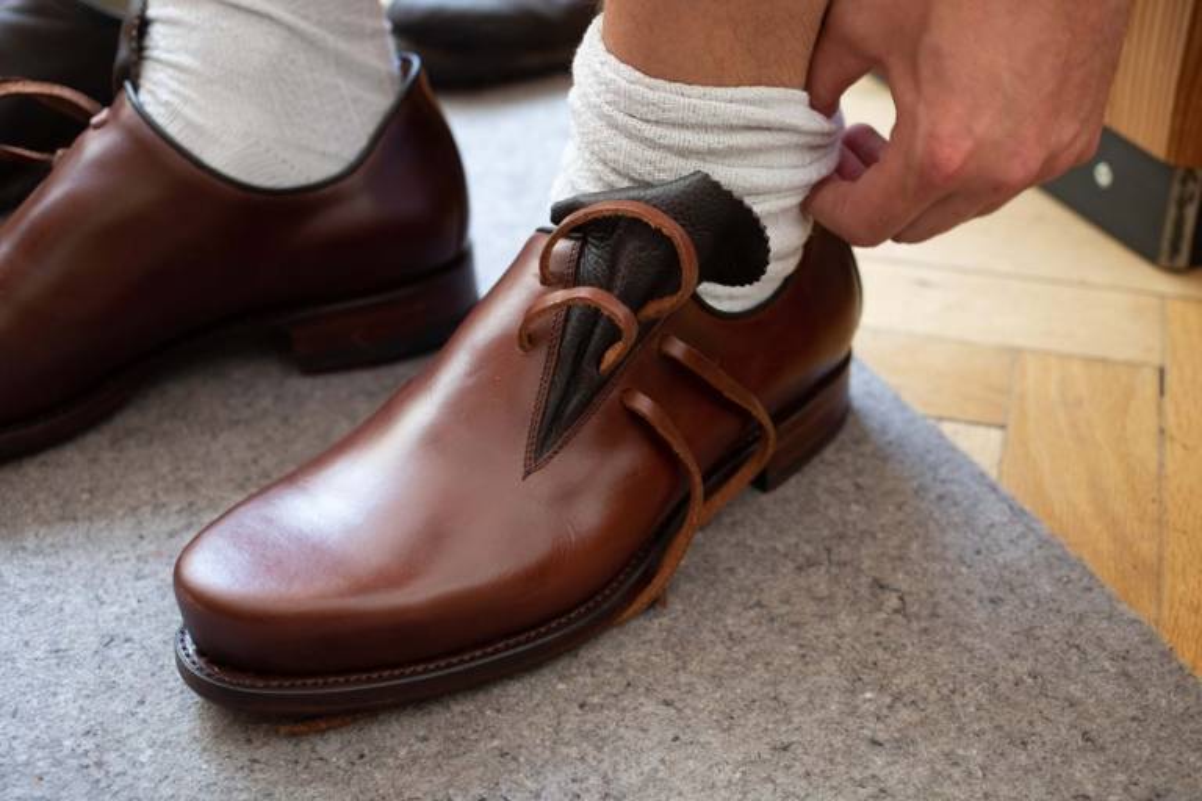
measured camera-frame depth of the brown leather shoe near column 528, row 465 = 617 mm
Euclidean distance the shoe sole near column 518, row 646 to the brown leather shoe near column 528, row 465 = 58 mm
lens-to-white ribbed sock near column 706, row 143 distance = 622 mm
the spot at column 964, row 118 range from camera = 593 mm
